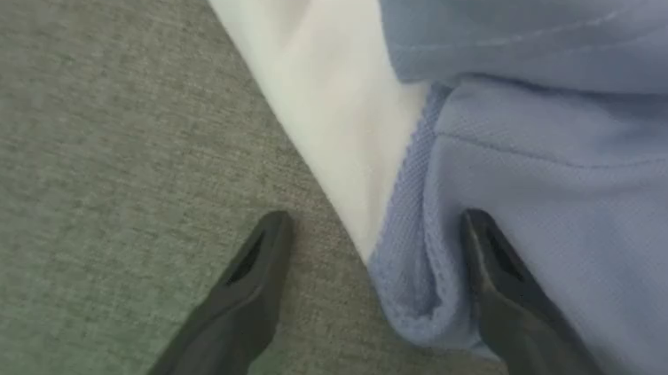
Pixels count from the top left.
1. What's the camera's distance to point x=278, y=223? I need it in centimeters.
9.7cm
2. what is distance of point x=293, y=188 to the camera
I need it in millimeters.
107mm
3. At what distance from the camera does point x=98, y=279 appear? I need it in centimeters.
10.0cm
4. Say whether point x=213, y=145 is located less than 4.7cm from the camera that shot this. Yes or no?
No
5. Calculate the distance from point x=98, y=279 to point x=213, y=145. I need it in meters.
0.037m
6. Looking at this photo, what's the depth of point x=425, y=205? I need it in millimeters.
100mm
